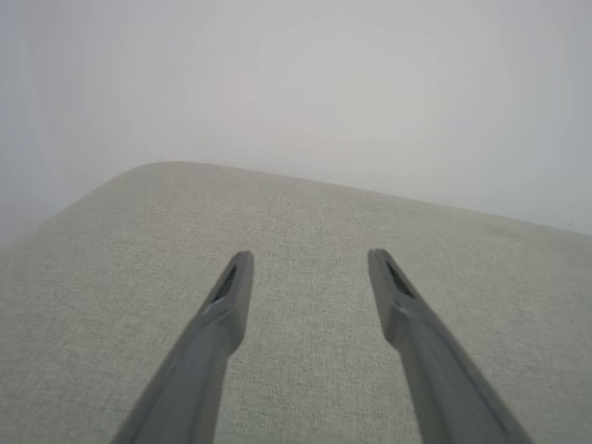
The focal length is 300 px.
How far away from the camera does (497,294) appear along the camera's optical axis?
273mm

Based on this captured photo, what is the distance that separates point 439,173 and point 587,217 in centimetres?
42.2

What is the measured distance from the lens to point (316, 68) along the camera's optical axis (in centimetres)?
54.2

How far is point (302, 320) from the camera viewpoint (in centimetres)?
24.4

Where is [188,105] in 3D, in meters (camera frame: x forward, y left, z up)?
(0.589, 0.208, 0.226)

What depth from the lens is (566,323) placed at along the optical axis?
0.248 metres

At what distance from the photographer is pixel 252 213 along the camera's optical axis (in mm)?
363

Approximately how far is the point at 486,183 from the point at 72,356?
29.59 inches

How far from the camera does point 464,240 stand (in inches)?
13.36

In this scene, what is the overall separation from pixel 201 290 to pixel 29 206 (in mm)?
650

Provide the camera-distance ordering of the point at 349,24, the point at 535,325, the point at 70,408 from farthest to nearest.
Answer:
the point at 349,24, the point at 535,325, the point at 70,408

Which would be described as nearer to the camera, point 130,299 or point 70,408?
point 70,408

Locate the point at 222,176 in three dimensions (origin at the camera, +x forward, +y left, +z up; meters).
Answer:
(0.446, 0.107, 0.067)

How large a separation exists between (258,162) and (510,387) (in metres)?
0.554

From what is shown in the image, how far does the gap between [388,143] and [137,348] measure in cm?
55.9

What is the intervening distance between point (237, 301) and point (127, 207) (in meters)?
0.324

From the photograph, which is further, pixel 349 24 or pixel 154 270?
pixel 349 24

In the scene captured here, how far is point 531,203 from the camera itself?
0.671m

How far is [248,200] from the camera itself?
38.8 cm

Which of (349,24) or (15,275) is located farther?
(349,24)

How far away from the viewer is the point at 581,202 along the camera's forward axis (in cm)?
66.9

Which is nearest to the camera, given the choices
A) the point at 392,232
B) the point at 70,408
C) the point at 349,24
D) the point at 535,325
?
the point at 70,408

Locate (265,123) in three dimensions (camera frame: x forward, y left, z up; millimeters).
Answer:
(601, 60, 197)
